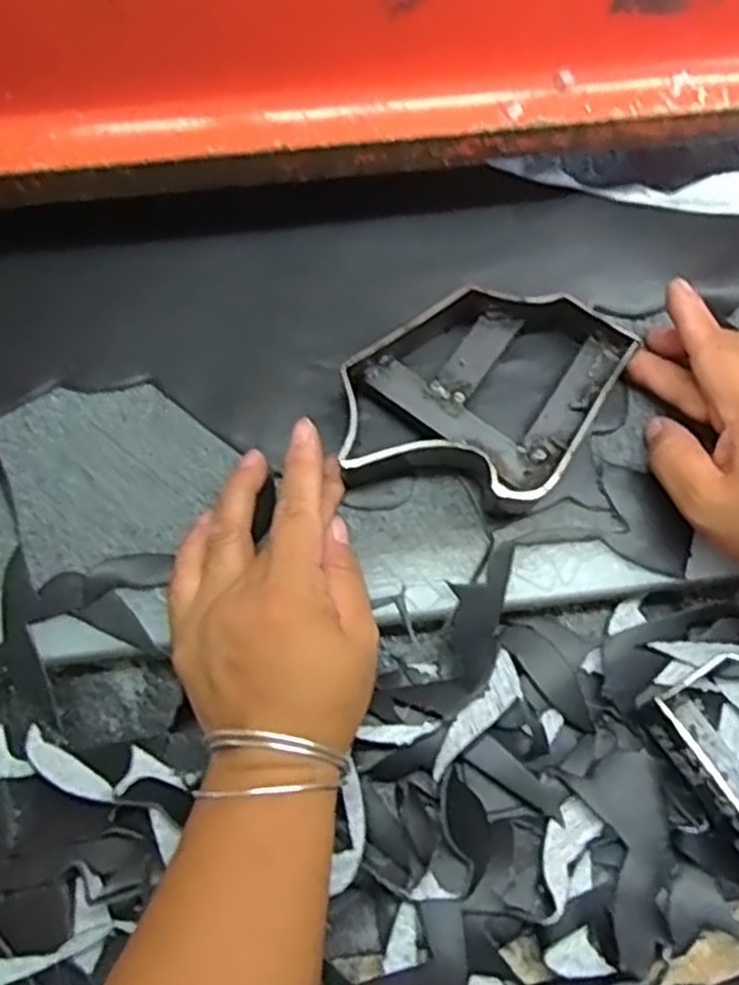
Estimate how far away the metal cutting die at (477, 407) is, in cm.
39.1
